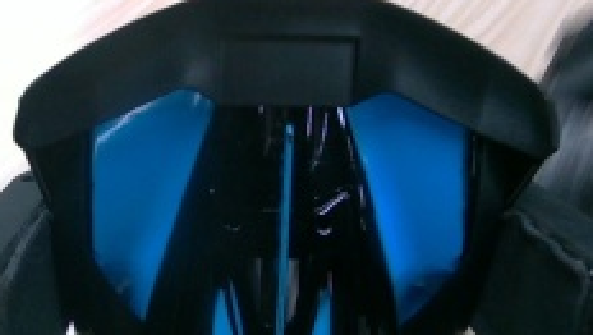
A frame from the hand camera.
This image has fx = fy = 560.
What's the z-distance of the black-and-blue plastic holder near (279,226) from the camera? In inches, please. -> 2.9
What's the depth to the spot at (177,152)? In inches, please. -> 2.9
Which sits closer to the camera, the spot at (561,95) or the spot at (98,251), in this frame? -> spot at (98,251)
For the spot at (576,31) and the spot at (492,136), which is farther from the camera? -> spot at (576,31)
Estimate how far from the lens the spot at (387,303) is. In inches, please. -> 3.1
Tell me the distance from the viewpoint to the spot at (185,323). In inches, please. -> 3.0
